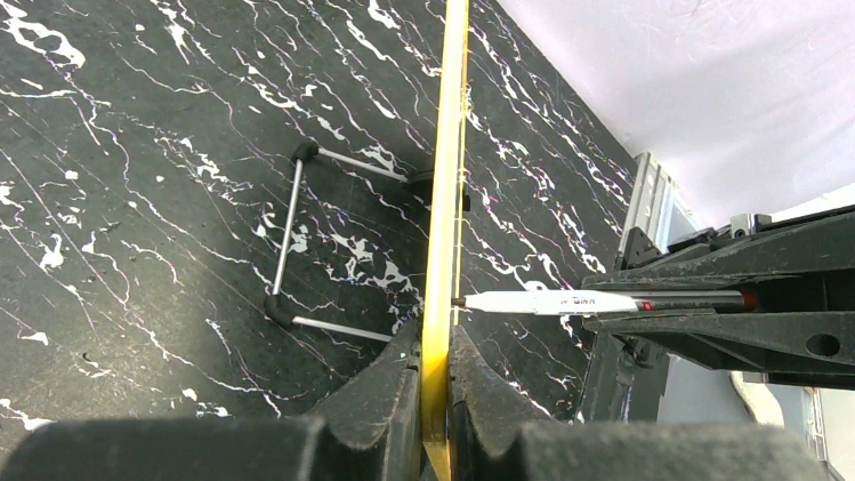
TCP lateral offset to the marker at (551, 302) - 5 cm right.
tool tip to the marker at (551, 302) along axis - 4 cm.
